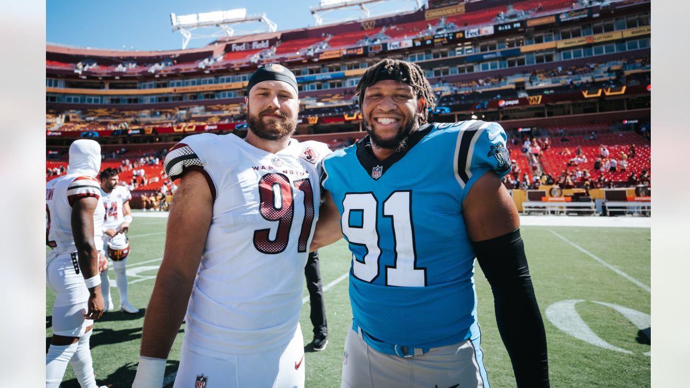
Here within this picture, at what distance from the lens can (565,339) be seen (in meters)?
3.88

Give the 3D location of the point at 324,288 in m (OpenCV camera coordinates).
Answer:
(-0.37, 1.68, 6.22)

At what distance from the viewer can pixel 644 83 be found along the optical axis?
1114 inches

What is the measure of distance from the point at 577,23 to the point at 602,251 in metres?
35.6

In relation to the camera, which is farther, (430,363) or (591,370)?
(591,370)

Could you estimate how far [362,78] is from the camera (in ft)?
6.49

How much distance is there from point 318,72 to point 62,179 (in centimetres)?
4374

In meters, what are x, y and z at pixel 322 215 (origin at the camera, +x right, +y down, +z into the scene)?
(-0.14, 0.13, 2.22)

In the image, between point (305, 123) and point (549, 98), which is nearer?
point (549, 98)

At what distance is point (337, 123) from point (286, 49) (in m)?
16.7

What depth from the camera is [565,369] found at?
129 inches

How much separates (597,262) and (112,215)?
9598 mm

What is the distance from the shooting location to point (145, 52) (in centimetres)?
5177

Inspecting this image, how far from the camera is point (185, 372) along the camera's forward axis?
1582mm

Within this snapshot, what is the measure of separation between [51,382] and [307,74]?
4522 centimetres

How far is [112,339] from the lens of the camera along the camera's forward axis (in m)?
4.20

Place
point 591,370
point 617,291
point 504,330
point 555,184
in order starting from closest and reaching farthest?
point 504,330 → point 591,370 → point 617,291 → point 555,184

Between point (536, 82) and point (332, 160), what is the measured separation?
3861cm

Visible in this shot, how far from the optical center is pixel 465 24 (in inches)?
1623

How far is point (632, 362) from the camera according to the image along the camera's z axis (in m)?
3.38

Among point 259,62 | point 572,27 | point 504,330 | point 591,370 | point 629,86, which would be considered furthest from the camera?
point 259,62

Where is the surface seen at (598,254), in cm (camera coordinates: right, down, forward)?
(606, 146, 830)

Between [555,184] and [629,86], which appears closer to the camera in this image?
[555,184]
